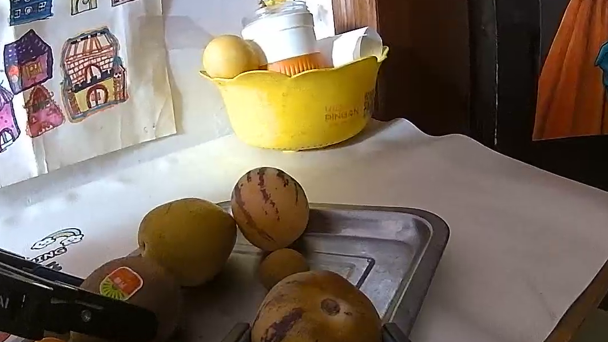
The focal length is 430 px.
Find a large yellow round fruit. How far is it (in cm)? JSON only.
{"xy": [316, 333], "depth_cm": 11.7}
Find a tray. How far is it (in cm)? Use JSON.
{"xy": [389, 250], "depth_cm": 27.0}
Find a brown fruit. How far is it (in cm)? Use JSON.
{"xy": [271, 211], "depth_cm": 26.6}
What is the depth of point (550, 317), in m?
0.207
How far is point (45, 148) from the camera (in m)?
0.425
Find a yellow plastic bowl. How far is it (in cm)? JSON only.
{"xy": [318, 108], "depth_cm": 42.9}
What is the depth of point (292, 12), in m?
0.424
